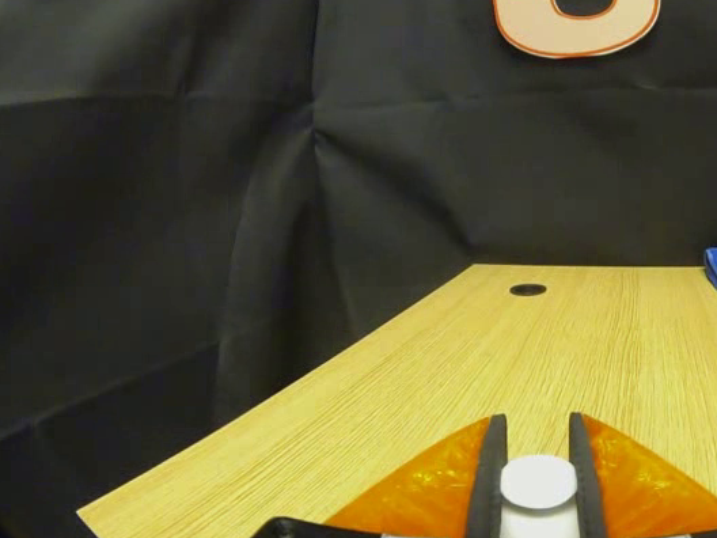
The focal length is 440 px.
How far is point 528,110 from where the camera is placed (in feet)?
2.068

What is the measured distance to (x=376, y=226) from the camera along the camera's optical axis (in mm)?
786

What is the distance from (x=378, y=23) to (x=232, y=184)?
40.6 centimetres

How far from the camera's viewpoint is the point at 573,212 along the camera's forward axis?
25.71 inches

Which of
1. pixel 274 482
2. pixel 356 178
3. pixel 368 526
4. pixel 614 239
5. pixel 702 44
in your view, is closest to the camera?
pixel 368 526

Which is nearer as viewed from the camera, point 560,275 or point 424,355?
point 424,355

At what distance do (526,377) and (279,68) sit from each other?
0.637m

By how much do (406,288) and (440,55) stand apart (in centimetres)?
48.8

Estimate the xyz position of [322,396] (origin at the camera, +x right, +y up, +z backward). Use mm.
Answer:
(-40, -129, -387)

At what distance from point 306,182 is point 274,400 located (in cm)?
45.3

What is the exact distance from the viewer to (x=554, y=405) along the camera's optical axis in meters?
0.313

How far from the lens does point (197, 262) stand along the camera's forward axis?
584mm

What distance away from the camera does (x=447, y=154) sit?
72.9 centimetres

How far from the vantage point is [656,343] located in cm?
37.3

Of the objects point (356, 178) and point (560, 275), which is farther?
point (356, 178)

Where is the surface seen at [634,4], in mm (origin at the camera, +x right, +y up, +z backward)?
(381, 477, -455)

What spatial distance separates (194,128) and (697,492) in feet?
2.146

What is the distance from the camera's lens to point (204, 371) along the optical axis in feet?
1.900

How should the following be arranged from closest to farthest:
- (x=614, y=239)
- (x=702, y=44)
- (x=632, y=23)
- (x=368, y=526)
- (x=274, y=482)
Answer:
(x=368, y=526)
(x=274, y=482)
(x=702, y=44)
(x=632, y=23)
(x=614, y=239)

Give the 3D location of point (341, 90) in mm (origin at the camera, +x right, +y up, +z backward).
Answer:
(-52, 351, -723)

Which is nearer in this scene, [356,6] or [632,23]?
[632,23]

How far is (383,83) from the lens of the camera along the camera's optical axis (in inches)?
27.94

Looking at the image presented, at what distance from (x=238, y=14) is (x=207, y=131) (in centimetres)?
22.1
